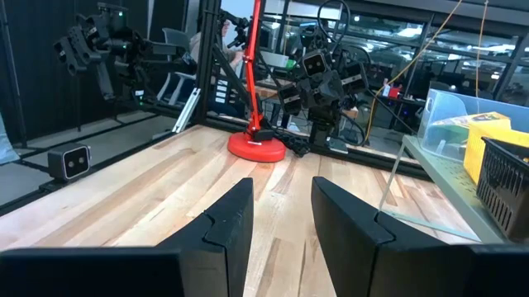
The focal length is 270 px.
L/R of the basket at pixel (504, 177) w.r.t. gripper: right
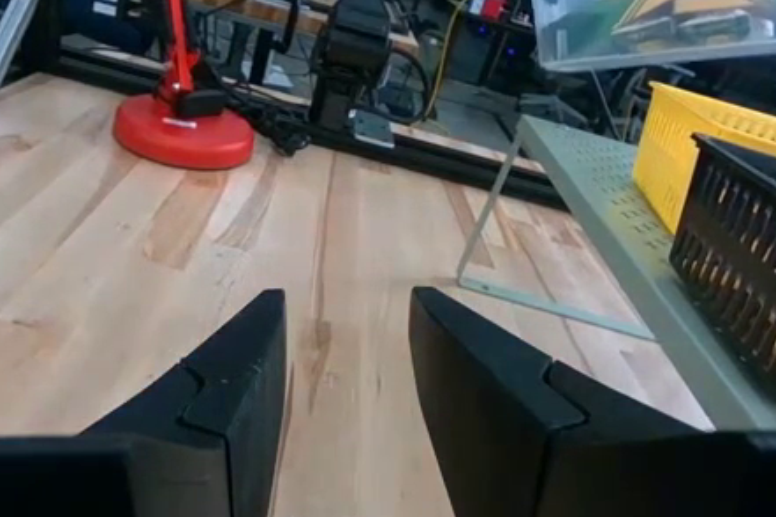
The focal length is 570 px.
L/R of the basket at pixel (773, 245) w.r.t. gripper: right
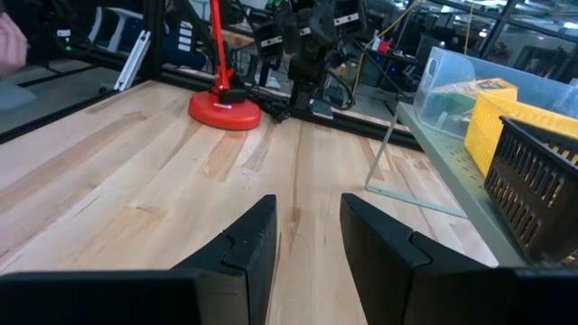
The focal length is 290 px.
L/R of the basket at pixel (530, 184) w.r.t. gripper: right
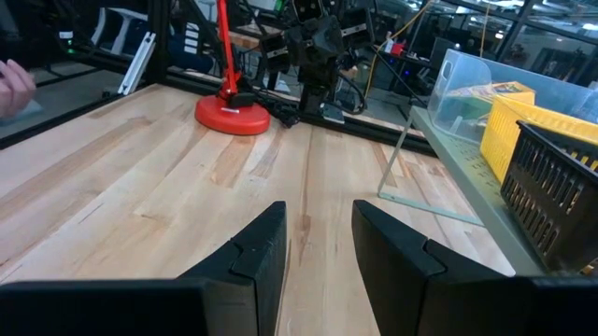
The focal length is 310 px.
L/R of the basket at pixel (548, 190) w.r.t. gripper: right
